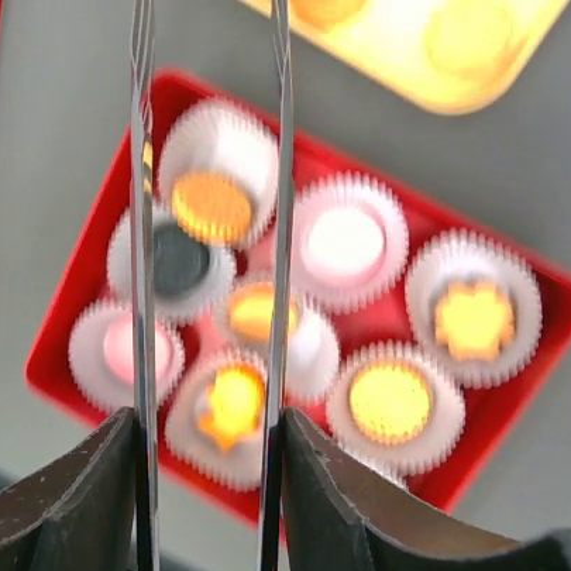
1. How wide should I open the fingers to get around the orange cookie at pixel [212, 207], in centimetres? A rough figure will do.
About 5 cm.
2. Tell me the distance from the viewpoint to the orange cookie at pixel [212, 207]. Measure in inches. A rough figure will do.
Estimated at 12 in.
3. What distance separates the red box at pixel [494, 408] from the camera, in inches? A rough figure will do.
Around 12 in.
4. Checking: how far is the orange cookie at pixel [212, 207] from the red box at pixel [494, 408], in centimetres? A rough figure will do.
19 cm or so.
